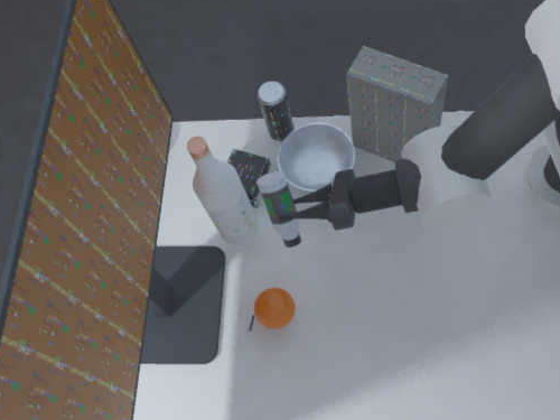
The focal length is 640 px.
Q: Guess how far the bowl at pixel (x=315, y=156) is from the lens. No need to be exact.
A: 1253 mm
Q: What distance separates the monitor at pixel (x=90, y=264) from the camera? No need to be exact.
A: 819 mm
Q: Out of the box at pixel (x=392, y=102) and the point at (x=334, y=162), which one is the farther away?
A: the point at (x=334, y=162)
